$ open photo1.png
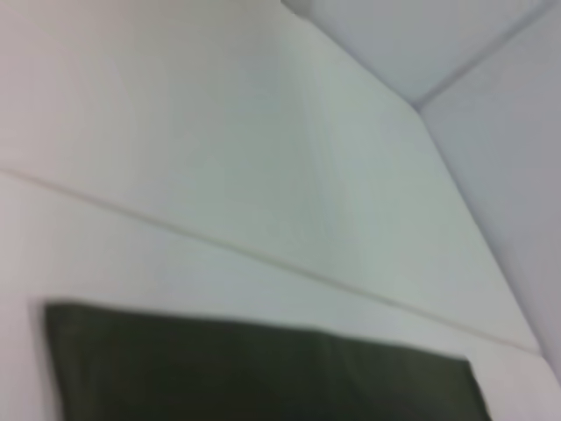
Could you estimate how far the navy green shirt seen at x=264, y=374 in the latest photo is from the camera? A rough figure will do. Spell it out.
thirty-eight centimetres

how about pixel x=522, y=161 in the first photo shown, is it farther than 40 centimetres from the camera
yes

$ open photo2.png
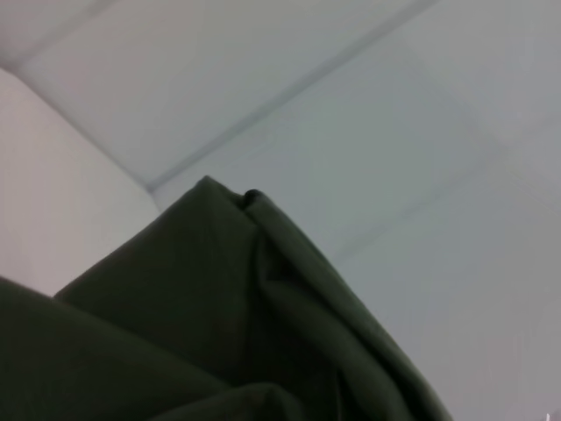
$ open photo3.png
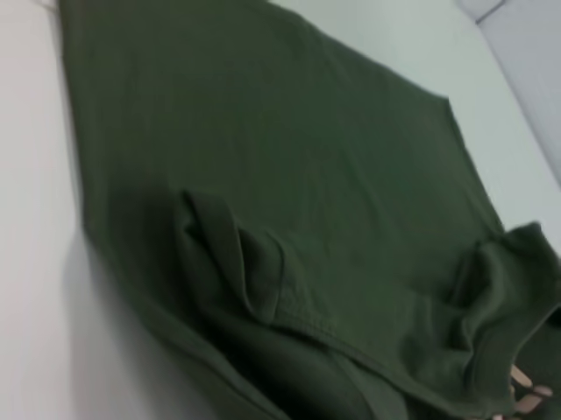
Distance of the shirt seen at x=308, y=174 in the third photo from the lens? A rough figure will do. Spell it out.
thirty-eight centimetres

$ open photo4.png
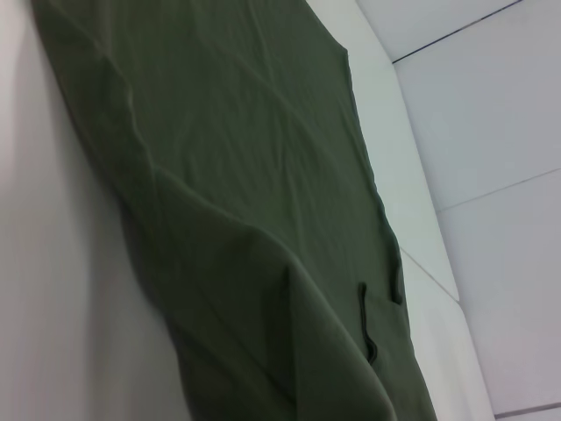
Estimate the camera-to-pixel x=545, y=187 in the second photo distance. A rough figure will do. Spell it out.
eighty-one centimetres

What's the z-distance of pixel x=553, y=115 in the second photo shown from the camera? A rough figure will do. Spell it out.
eighty-five centimetres

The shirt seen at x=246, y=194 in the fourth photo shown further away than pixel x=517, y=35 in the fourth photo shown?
no

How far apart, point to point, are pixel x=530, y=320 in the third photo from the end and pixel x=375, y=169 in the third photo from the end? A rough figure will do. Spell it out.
thirty-four centimetres

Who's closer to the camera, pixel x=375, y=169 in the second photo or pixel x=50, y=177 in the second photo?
pixel x=50, y=177 in the second photo

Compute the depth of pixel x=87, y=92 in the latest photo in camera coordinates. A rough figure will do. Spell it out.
twenty-six centimetres

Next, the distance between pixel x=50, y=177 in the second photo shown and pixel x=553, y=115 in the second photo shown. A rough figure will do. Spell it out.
seventy-five centimetres

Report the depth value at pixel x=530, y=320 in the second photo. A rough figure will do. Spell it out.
seventy-four centimetres

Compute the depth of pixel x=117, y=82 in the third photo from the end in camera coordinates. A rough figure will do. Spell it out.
ninety-two centimetres

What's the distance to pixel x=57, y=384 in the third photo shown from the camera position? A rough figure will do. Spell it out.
twenty centimetres

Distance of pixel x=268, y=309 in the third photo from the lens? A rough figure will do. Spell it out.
twenty-seven centimetres

